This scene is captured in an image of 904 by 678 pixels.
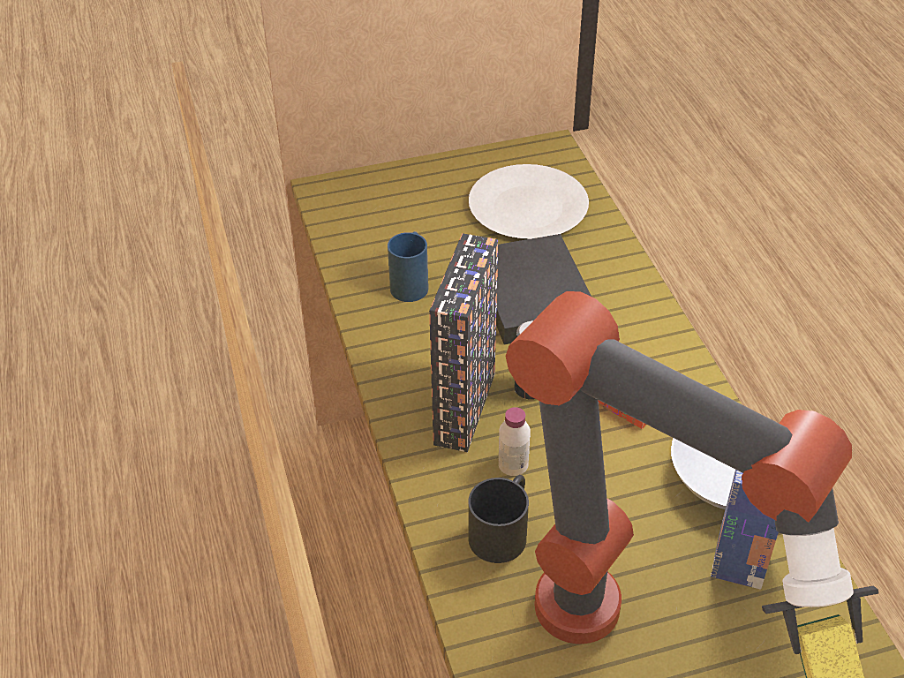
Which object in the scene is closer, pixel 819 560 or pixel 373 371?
pixel 819 560

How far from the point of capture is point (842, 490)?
8.942 feet

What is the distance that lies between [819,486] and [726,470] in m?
0.52

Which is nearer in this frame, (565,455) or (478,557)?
(565,455)

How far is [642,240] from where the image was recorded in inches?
132.33

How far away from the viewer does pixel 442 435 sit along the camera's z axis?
1848mm

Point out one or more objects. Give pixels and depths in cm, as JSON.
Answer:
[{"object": "plate", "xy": [528, 201], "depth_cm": 230.0}]

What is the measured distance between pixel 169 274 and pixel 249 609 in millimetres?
1124

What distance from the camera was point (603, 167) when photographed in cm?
360.7

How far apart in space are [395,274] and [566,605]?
2.322 feet

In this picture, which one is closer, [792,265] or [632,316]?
[632,316]

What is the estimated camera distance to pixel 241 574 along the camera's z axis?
8.458 ft

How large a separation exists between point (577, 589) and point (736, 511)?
239 millimetres

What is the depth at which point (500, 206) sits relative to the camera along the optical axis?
2.29 metres

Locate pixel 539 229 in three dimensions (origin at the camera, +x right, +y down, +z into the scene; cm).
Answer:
(16.4, -20.4, 223.2)

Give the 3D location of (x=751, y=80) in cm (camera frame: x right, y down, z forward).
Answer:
(98.9, -85.2, 393.8)

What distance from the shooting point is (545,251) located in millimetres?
2140

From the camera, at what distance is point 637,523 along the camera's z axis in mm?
1761
